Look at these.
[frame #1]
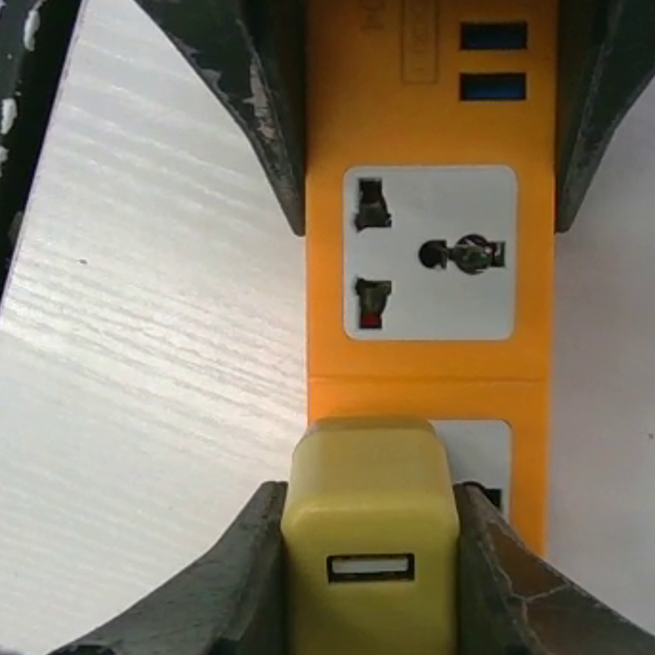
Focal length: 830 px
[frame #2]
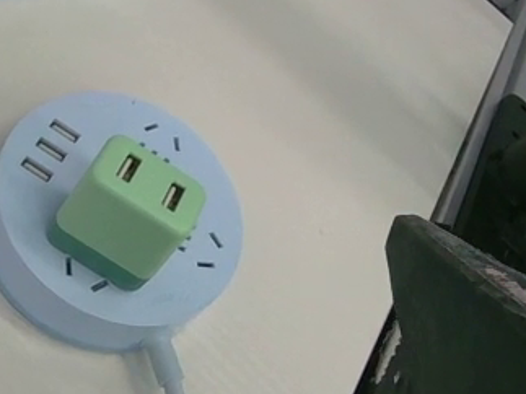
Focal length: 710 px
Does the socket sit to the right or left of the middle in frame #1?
right
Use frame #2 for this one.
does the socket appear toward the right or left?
left
